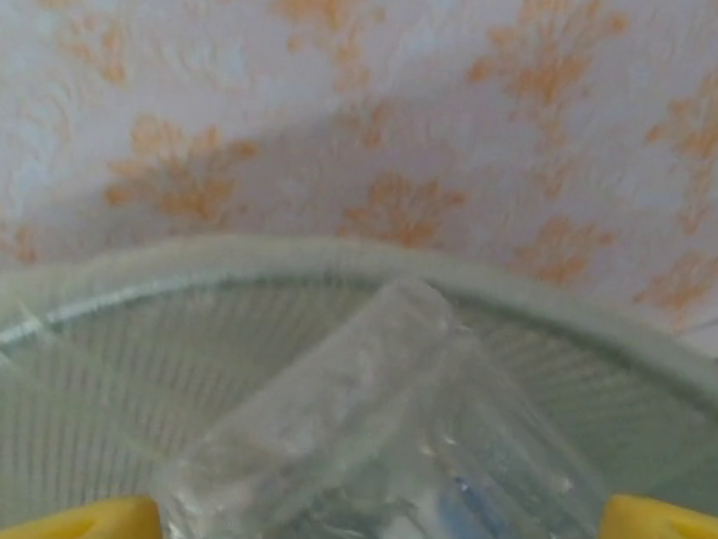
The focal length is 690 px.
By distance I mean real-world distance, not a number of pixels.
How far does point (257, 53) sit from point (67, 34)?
0.057 meters

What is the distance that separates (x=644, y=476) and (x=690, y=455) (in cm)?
1.5

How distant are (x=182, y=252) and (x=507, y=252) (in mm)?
217

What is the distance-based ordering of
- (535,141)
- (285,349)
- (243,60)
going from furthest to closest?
1. (535,141)
2. (243,60)
3. (285,349)

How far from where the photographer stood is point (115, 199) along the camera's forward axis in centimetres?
26.1

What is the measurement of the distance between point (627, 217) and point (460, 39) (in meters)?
0.144

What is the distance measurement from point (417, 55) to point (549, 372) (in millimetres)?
145

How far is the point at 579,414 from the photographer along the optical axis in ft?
0.427

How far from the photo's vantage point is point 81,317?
14.6 cm

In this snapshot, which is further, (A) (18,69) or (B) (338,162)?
(B) (338,162)

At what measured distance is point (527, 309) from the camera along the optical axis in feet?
0.392

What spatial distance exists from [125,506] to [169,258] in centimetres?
6.8

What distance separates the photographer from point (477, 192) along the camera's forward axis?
297mm

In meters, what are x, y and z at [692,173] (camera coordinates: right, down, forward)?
(0.155, -0.045, 0.314)

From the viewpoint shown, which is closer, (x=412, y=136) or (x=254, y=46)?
(x=254, y=46)

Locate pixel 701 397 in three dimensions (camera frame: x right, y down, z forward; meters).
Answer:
(0.053, 0.020, 0.104)

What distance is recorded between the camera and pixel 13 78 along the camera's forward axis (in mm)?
216

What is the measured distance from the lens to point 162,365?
0.513 ft

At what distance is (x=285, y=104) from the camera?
0.799ft

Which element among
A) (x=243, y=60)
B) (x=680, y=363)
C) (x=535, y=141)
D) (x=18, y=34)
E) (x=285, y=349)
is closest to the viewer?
(x=680, y=363)

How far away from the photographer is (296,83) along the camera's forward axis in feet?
0.778

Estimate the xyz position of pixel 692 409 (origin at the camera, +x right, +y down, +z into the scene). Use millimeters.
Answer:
(53, 22, 107)
